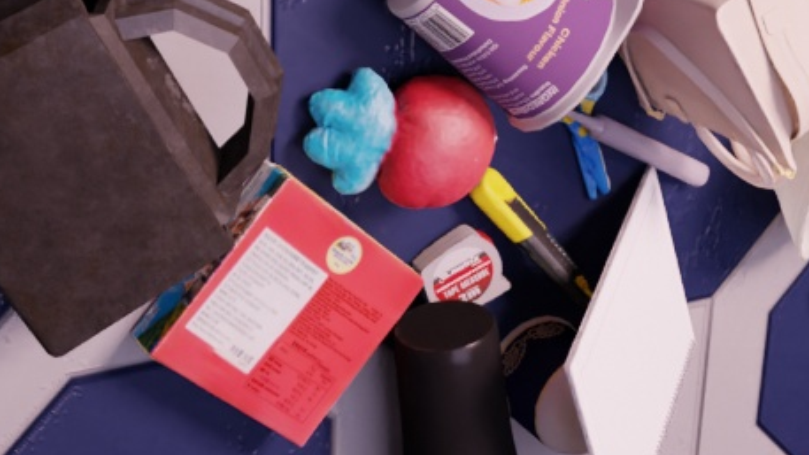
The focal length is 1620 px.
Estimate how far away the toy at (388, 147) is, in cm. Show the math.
Edges: (303, 138), (496, 138)
Real size parallel to the image plane ≈ 12.9 cm
Apparent size = 496 - 303 = 193 px
Distance from the camera = focal length × real size / apparent size = 1620 × 12.9 / 193 = 108.3 cm
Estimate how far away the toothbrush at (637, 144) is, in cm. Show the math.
Edges: (570, 114), (708, 180)
Real size parallel to the image plane ≈ 11.4 cm
Apparent size = √((708 - 570)² + (180 - 114)²) = 153 px
Distance from the camera = focal length × real size / apparent size = 1620 × 11.4 / 153 = 120.7 cm
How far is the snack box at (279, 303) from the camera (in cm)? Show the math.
Edges: (349, 219), (213, 396)
Real size parallel to the image plane ≈ 14.9 cm
Apparent size = √((349 - 213)² + (396 - 219)²) = 223 px
Distance from the camera = focal length × real size / apparent size = 1620 × 14.9 / 223 = 108.2 cm
